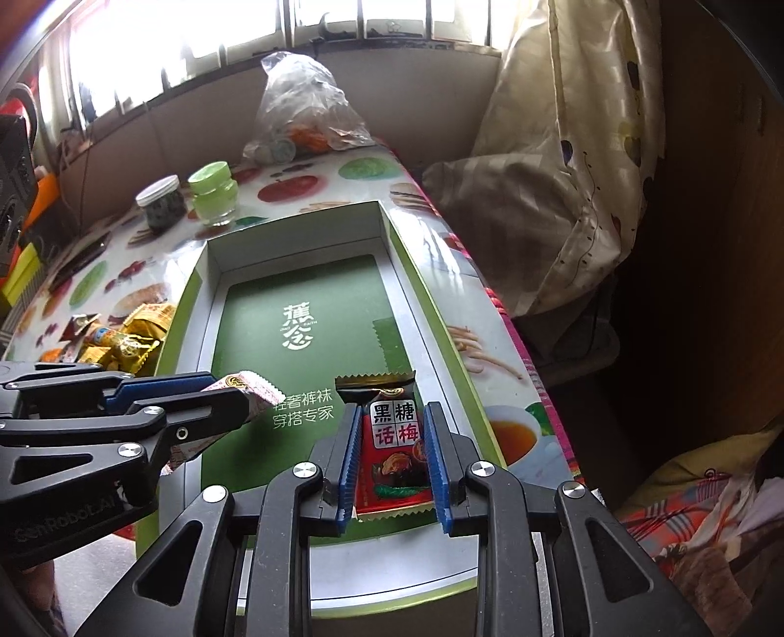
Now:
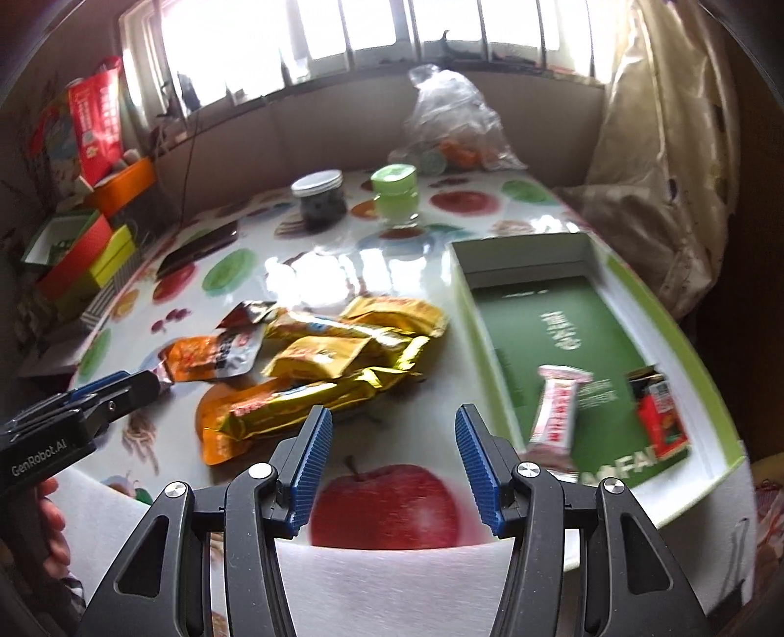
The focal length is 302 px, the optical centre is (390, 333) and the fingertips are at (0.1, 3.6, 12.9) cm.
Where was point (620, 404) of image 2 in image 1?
[327, 426]
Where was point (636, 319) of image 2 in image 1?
[413, 305]
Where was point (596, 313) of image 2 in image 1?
[359, 302]
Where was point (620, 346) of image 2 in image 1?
[376, 344]
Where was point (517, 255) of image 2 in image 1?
[290, 241]
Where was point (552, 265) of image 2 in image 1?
[338, 246]
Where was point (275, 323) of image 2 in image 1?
[86, 335]
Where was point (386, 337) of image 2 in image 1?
[128, 344]
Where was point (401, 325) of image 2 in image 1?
[147, 332]
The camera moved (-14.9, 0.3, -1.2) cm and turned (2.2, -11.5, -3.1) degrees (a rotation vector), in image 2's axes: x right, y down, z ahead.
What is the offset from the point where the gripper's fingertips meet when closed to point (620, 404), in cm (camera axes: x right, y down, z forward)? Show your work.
Same point in image 1: (327, 426)
Lens distortion: too large to triangulate
Depth by eye ≈ 15.0 cm
Right of the camera ≈ 14.8 cm
Down from the camera ≈ 4.6 cm
From the fingertips = (right, down, depth) - fingertips = (14.8, 4.6, 15.0) - (0.1, 3.6, 12.9) = (14.7, 1.0, 2.1) cm
Would closing now pinch that exact spot? no
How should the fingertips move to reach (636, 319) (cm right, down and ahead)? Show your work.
Same point in image 1: (413, 305)
Lens distortion: too large to triangulate
Depth by eye ≈ 18.5 cm
Right of the camera ≈ 19.9 cm
Down from the camera ≈ -1.1 cm
From the fingertips = (right, down, depth) - fingertips = (19.9, -1.1, 18.5) - (0.1, 3.6, 12.9) = (19.8, -4.7, 5.6) cm
Would closing now pinch that exact spot? no
